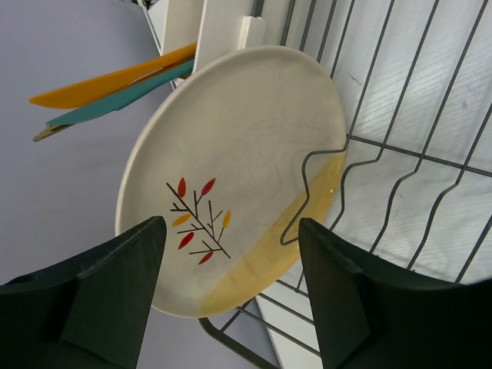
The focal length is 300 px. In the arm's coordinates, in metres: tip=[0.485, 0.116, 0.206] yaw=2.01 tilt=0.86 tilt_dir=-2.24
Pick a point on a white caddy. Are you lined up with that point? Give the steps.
White caddy: pixel (208, 23)
Spot straight below the gripper: (303, 191)
Offset right in the image ≈ -0.031 m
Offset up in the image ≈ 0.110 m
Image right, in the arm's axes = (cos(yaw), sin(yaw)) = (cos(2.01), sin(2.01)) = (-0.425, 0.905)
Image up, in the arm's axes = (-sin(yaw), cos(yaw)) = (-0.905, -0.425)
Move = offset right × image right + offset up × image up = -0.031 × (-0.425, 0.905) + 0.110 × (-0.905, -0.425) = (-0.086, -0.075) m
Goal = tip + move = (0.485, 0.116) + (-0.086, -0.075) = (0.399, 0.041) m
Length of the move = √((-0.086)² + (-0.075)²) = 0.114 m
Lined up (within 0.02 m)? 0.114 ≥ 0.02, so no
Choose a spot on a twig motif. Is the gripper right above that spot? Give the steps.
Twig motif: pixel (203, 224)
Spot straight below the gripper: (303, 191)
Offset right in the image ≈ -0.044 m
Offset up in the image ≈ -0.015 m
Image right, in the arm's axes = (cos(yaw), sin(yaw)) = (cos(2.01), sin(2.01)) = (-0.425, 0.905)
Image up, in the arm's axes = (-sin(yaw), cos(yaw)) = (-0.905, -0.425)
Move = offset right × image right + offset up × image up = -0.044 × (-0.425, 0.905) + (-0.015) × (-0.905, -0.425) = (0.032, -0.033) m
Goal = tip + move = (0.485, 0.116) + (0.032, -0.033) = (0.517, 0.083) m
Length of the move = √(0.032² + (-0.033)²) = 0.046 m
Lined up (within 0.02 m)? 0.046 ≥ 0.02, so no
